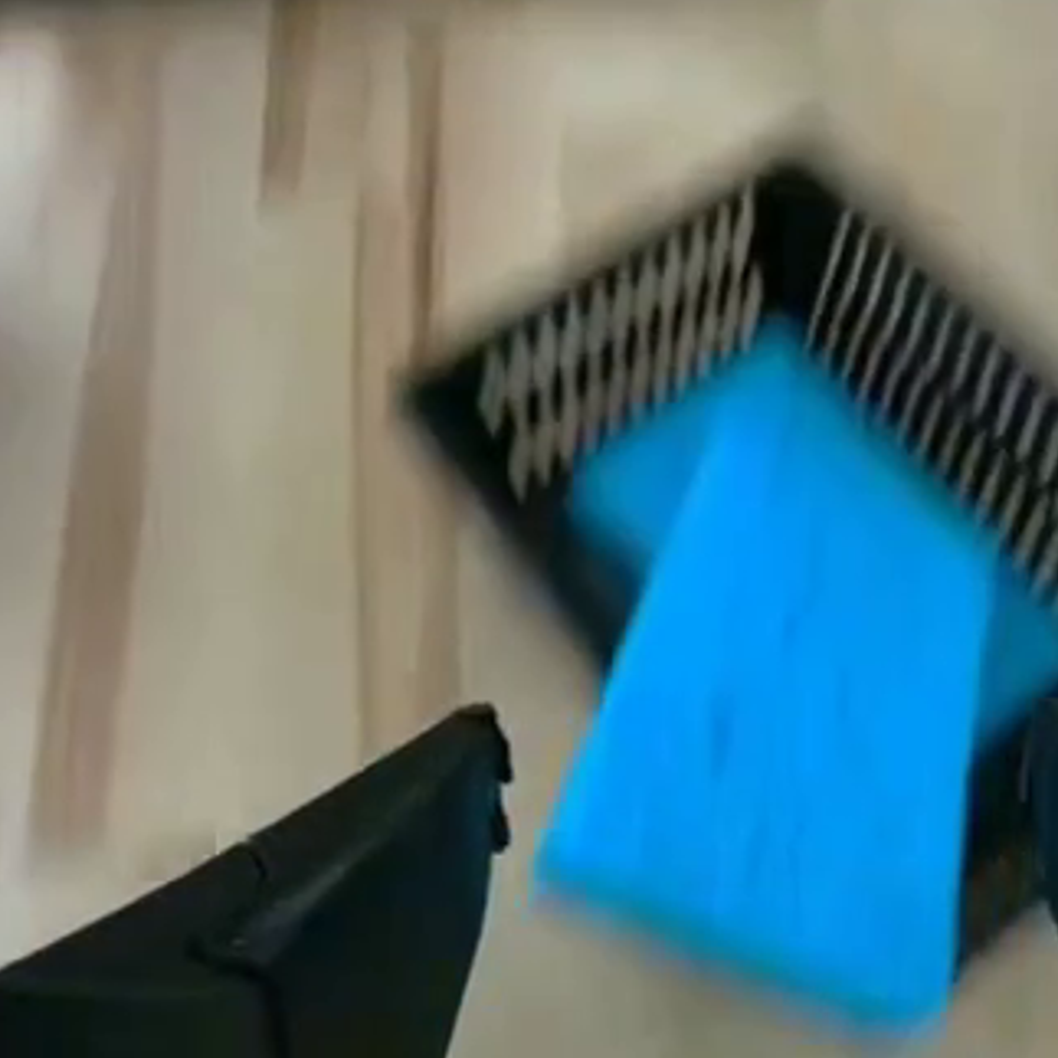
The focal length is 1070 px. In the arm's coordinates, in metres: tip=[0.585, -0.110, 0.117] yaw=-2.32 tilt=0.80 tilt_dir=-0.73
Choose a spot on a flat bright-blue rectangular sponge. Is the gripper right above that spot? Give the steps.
Flat bright-blue rectangular sponge: pixel (784, 702)
Where the gripper would land: (754, 842)
Offset right in the image: about 0.007 m
Offset up in the image: about 0.024 m
Image right, in the arm's axes = (cos(yaw), sin(yaw)) = (cos(-2.32), sin(-2.32)) = (-0.681, -0.732)
Image up, in the arm's axes = (-sin(yaw), cos(yaw)) = (0.732, -0.681)
Move = offset right * image right + offset up * image up = 0.007 * (-0.681, -0.732) + 0.024 * (0.732, -0.681) = (0.013, -0.021) m
New position = tip + move = (0.585, -0.110) + (0.013, -0.021) = (0.598, -0.131) m
Distance to move = sqrt(0.013^2 + (-0.021)^2) = 0.025 m
Lined up (within 0.02 m)? 0.025 >= 0.02, so no
